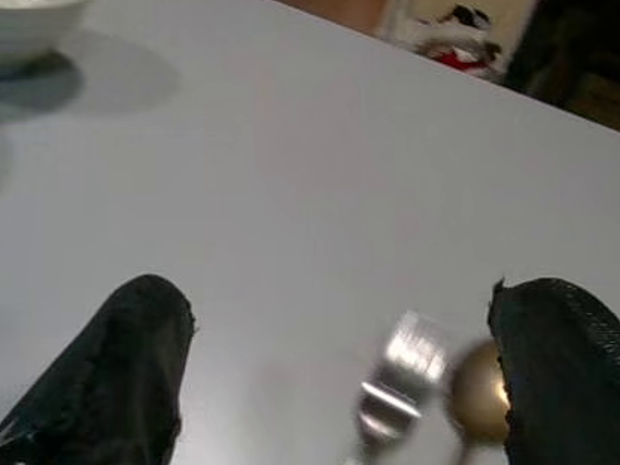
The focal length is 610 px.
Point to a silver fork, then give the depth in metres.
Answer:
[382,392], 0.230 metres

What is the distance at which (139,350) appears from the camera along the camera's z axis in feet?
0.253

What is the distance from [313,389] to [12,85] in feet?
0.866

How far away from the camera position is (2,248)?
247 millimetres

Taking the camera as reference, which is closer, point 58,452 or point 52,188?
point 58,452

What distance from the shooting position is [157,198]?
30.0 cm

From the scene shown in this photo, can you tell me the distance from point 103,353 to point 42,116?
11.88 inches

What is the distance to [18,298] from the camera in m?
0.228

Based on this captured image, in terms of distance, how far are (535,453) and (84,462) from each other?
0.194 ft

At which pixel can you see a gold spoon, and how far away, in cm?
(476, 392), 23.4 cm

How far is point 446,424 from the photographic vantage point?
0.757 ft

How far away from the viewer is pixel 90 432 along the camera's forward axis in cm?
6.2

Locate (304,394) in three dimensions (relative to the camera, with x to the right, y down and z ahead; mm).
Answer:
(-2, 62, 225)

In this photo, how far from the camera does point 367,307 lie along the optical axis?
0.273m

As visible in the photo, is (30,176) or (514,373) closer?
(514,373)

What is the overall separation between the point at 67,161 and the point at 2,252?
2.99 inches

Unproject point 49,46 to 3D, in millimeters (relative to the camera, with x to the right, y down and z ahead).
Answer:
(-163, -116, 376)

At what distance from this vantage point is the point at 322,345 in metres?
0.247

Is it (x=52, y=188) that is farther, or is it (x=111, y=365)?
(x=52, y=188)
